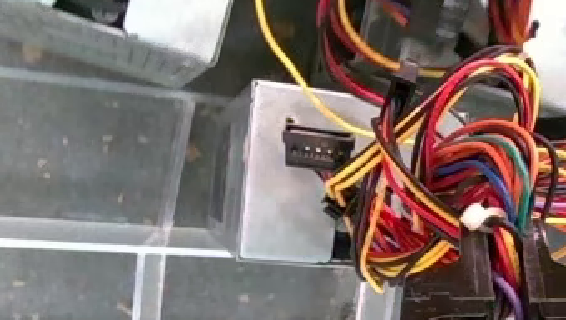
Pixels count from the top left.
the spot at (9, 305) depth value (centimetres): 38.9
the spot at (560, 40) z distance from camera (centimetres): 28.0
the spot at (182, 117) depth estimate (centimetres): 38.7
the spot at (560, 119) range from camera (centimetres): 29.9
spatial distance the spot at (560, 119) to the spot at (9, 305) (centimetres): 28.0
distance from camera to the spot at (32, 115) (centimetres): 37.7
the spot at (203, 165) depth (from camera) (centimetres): 39.2
